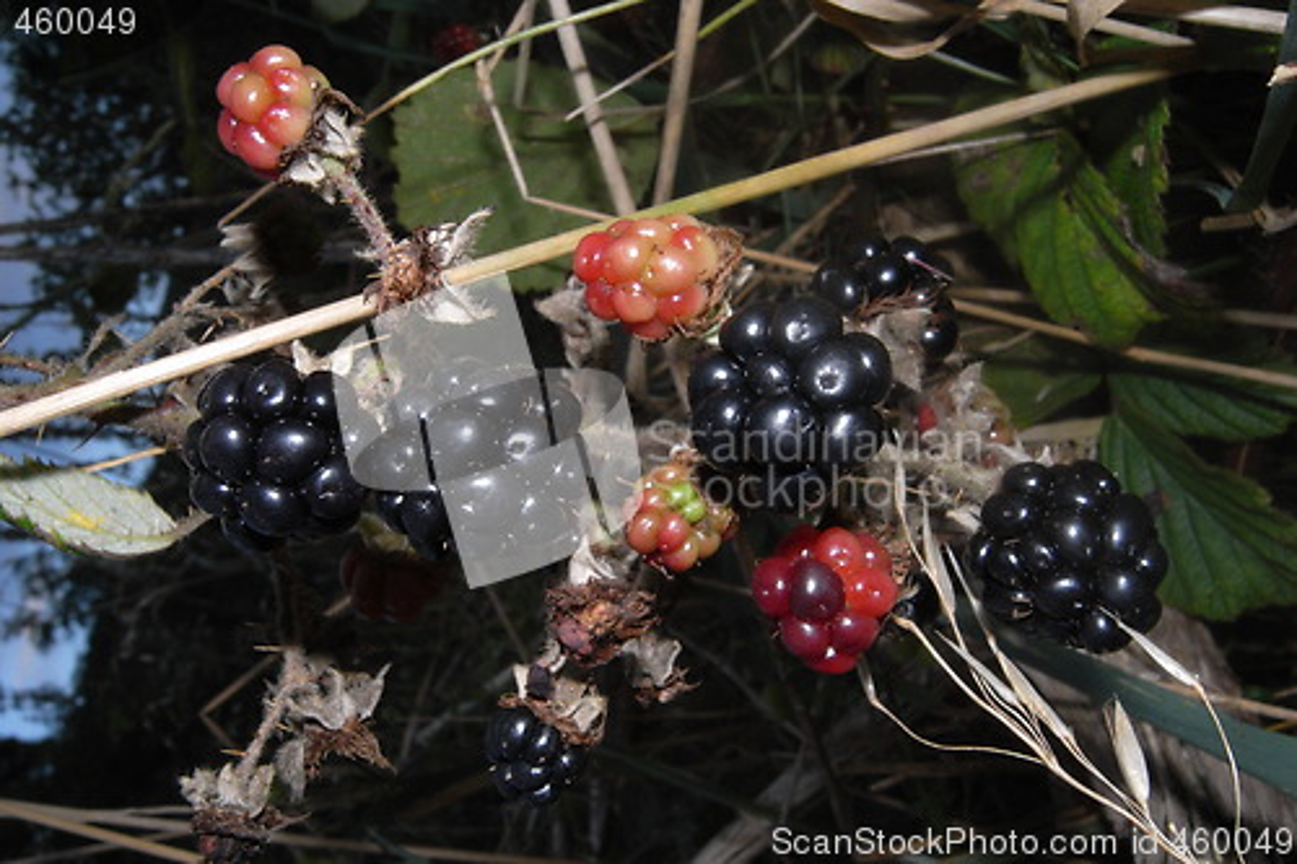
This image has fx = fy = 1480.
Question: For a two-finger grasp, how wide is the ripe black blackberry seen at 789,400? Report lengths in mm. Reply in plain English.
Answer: In reality, the ripe black blackberry seen at 789,400 is 20 mm wide.

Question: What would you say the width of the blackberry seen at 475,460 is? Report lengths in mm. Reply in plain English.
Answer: The blackberry seen at 475,460 is approximately 21 mm in width.

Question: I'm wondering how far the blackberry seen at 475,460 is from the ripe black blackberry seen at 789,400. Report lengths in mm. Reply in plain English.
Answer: The ripe black blackberry seen at 789,400 and the blackberry seen at 475,460 sit about 30 mm from each other.

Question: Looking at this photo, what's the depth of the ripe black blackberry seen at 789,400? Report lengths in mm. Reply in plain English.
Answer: The ripe black blackberry seen at 789,400 sits 137 mm from the camera.

